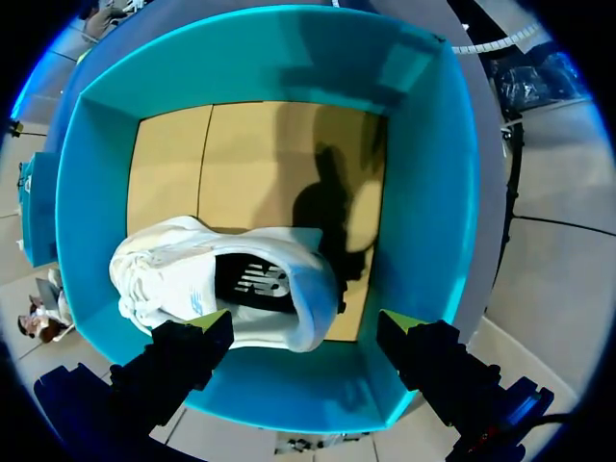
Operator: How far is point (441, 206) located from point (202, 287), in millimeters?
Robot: 163
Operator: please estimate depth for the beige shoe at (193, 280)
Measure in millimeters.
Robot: 125
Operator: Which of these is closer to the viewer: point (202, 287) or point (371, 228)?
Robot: point (202, 287)
